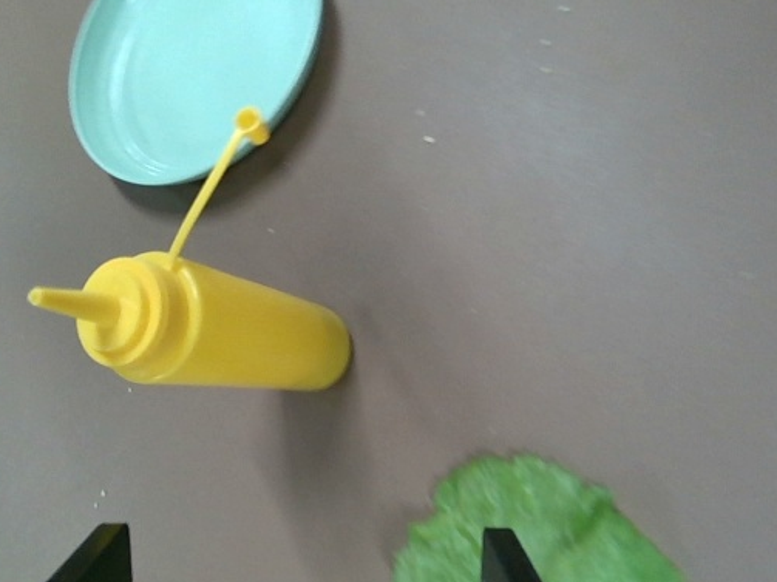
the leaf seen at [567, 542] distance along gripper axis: 3.6 in
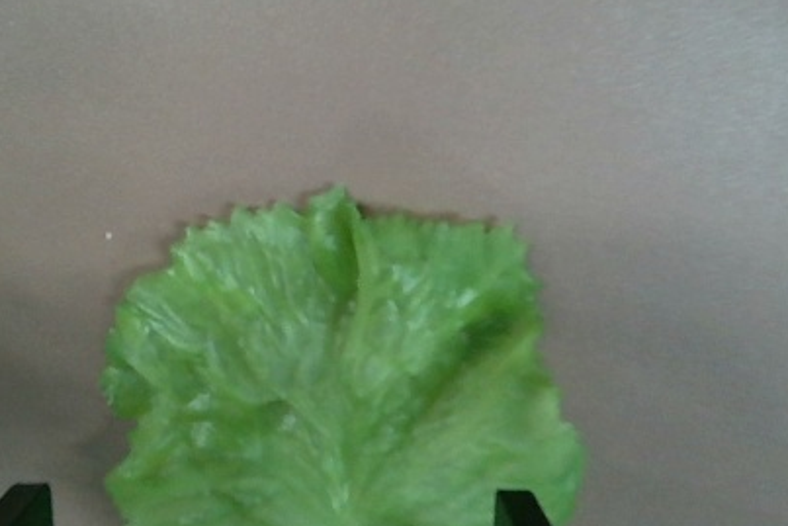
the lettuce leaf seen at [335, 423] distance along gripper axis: 1.0 in
